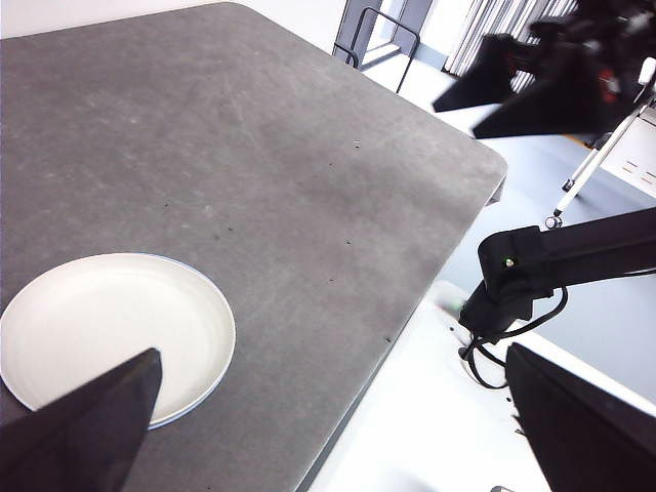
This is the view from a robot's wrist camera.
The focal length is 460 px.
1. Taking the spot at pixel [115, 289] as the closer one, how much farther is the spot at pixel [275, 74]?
approximately 46.1 centimeters
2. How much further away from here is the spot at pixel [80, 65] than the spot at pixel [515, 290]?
approximately 23.9 centimeters
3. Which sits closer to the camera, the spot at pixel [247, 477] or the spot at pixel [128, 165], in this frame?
the spot at pixel [247, 477]
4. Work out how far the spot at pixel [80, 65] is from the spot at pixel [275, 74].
approximately 35.4 centimeters
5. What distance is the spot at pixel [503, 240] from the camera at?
approximately 54.3 centimeters
